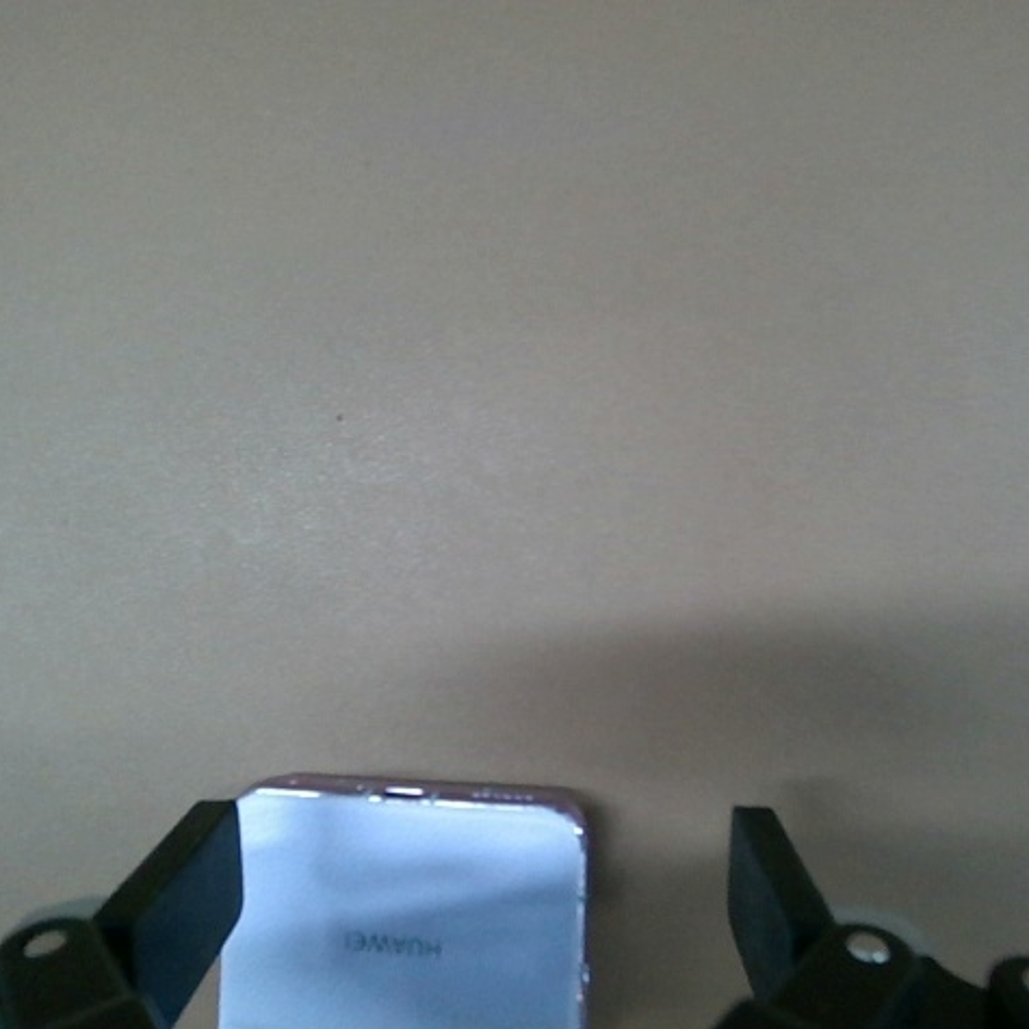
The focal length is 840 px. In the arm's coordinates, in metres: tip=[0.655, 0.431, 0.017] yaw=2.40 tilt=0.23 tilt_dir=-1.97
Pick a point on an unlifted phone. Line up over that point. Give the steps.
Unlifted phone: at (404, 910)
Where the gripper would land: (497, 822)
Gap right in the picture ≈ -0.019 m
Gap up in the picture ≈ -0.018 m
Picture right, in the arm's axes = (cos(yaw), sin(yaw)) = (cos(2.40), sin(2.40)) = (-0.737, 0.675)
Picture up, in the arm's axes = (-sin(yaw), cos(yaw)) = (-0.675, -0.737)
Move = gap right * picture right + gap up * picture up = -0.019 * (-0.737, 0.675) + (-0.018) * (-0.675, -0.737) = (0.026, 0.000) m
Target = tip + move = (0.655, 0.431) + (0.026, 0.000) = (0.681, 0.431) m
Length of the move = sqrt(0.026^2 + 0.000^2) = 0.026 m
Lined up before the move (within 0.02 m)? 0.026 >= 0.02, so no
